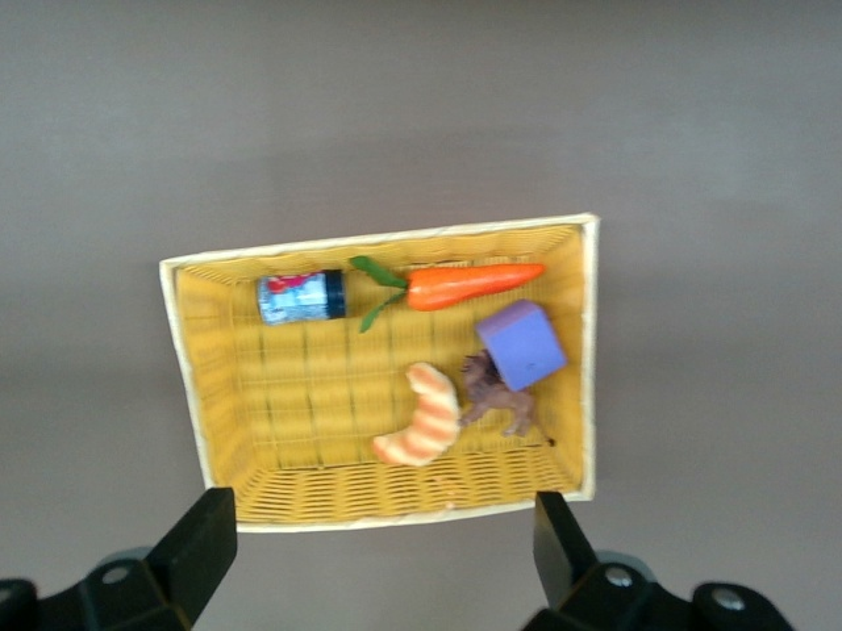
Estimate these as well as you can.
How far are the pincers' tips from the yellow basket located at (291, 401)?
15.8 inches
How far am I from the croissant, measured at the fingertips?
14.6 inches
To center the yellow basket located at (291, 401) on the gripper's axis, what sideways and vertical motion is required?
left by 5.0 inches / down by 2.9 inches
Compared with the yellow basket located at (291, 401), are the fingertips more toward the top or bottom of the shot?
bottom
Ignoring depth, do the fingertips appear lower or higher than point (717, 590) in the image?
higher
